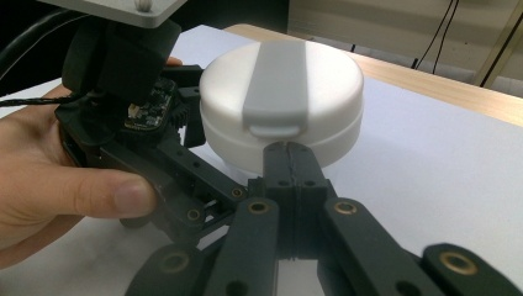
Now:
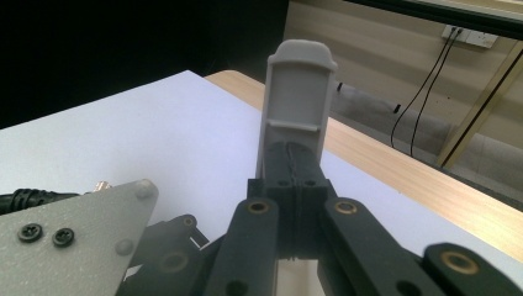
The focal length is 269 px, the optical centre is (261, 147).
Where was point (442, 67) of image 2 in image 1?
[455, 11]
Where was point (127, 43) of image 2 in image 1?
hidden
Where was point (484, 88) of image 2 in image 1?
[504, 26]
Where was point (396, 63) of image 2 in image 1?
[407, 15]
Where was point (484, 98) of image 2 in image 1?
[504, 37]
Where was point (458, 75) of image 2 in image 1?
[474, 17]
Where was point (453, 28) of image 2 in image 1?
out of view
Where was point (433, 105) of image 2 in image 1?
[449, 53]
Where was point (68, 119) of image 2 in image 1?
hidden
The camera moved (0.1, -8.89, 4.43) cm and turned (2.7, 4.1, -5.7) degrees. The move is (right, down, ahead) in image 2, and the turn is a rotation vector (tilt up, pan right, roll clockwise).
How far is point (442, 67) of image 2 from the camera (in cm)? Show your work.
Same point in image 1: (455, 11)
Lens distortion: small
Corrected for the turn = (455, 11) rotated by (-2.7, -4.1, 5.7) degrees = (435, 50)
Parallax in y = 50 - 67 = -17 px
Pixels from centre = 50 - 147 = -97 px
Depth = (focal length * move down - pixels from centre * move ahead) / parallax = (269 * (-8.89) - (-97) * 4.43) / (-17) = (-2391.41 - (-429.71)) / (-17) = -1961.7 / (-17) = 115.4 cm
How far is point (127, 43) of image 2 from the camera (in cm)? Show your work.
Same point in image 1: hidden, so can't triangulate
Depth by eye: about 73.3 cm
